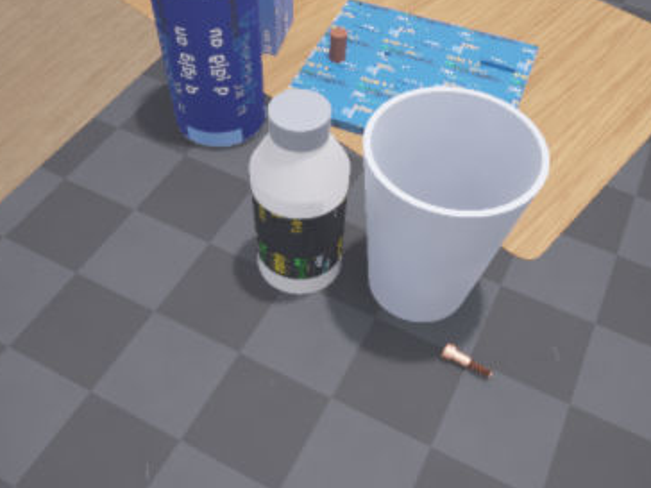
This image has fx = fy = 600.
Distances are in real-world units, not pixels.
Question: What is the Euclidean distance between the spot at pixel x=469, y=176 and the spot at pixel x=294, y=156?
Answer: About 10.8 cm

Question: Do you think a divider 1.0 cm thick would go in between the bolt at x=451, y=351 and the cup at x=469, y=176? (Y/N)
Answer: Y

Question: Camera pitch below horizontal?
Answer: About 51°

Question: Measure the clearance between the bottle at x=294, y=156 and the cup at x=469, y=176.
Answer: About 0.9 cm

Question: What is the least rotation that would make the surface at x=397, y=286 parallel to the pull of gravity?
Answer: About 7°

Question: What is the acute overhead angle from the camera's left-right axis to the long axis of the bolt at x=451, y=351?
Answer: About 32°

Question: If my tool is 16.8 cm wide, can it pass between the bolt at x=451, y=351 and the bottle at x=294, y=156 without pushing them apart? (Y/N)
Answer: N

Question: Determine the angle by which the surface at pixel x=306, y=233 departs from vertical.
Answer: About 0°

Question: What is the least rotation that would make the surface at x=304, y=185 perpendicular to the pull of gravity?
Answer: About 60°

